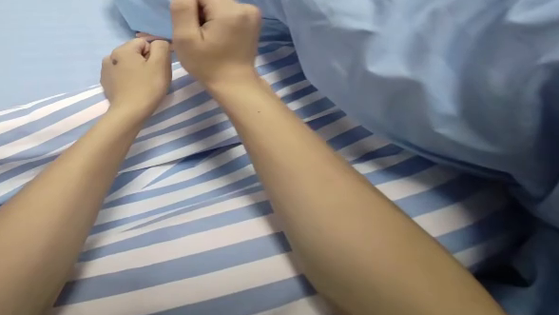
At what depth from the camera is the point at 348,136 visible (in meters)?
0.38

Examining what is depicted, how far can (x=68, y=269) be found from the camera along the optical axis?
17.2 cm

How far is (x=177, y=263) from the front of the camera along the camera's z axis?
23.7cm

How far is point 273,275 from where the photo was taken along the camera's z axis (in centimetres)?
25.9

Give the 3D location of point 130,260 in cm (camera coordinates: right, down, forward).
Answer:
(-10.3, 10.1, 22.8)

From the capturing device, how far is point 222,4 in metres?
0.19

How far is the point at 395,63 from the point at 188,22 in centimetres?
14.4

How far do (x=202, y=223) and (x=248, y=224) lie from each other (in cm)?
3.5

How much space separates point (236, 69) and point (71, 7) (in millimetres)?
487

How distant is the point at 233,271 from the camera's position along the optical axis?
0.813ft

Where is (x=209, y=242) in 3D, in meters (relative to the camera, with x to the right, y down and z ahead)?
(-0.051, 0.082, 0.252)

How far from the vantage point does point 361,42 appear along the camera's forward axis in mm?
248

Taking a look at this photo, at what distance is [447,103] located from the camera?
0.841ft

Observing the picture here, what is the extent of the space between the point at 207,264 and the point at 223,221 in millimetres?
43

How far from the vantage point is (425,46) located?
0.774 ft

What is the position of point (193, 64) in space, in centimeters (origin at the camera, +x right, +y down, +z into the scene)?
(-5.3, -8.5, 20.9)
